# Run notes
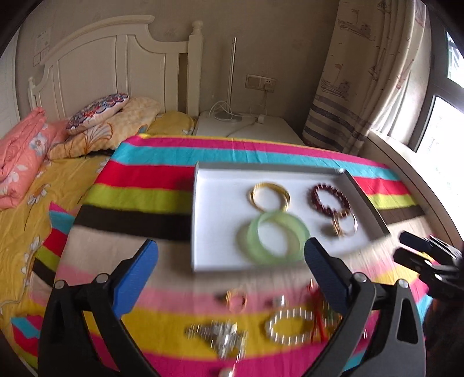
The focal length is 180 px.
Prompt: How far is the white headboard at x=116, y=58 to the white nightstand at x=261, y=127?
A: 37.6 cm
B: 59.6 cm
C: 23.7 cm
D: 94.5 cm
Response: D

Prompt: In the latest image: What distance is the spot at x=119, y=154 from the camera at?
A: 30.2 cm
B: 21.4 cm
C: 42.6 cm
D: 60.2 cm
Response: A

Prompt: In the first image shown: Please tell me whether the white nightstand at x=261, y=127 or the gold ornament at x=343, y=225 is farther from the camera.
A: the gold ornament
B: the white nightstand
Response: B

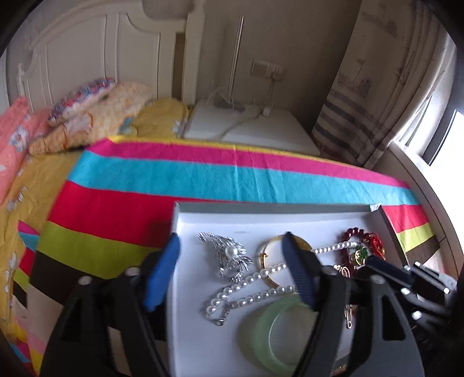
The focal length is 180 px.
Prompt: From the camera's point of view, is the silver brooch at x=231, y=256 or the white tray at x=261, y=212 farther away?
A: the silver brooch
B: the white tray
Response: B

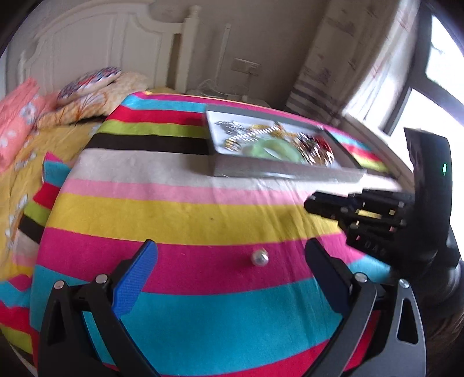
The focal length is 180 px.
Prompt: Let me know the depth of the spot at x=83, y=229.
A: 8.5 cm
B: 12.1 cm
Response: B

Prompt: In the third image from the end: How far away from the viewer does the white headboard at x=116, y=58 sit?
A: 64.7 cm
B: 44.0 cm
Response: A

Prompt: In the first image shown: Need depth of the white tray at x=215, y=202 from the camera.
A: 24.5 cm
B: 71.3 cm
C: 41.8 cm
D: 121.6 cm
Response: A

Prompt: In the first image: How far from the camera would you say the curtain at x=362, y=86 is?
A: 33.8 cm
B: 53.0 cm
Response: B

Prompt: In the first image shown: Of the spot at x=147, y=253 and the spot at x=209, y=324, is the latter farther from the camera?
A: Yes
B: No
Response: A

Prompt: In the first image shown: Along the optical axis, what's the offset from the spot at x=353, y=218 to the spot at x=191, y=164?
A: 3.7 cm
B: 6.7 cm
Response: B

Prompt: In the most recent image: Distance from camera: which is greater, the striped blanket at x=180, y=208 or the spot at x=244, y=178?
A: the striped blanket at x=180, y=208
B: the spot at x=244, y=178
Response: B

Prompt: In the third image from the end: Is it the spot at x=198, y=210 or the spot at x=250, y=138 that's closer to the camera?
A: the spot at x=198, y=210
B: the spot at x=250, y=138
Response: A

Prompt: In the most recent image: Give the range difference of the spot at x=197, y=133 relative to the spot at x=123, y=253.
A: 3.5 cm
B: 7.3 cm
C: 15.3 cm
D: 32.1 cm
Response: C

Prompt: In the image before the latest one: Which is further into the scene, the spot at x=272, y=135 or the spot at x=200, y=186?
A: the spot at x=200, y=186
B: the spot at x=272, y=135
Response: B

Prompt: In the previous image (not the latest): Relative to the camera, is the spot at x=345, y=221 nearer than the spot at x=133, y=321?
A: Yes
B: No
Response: B

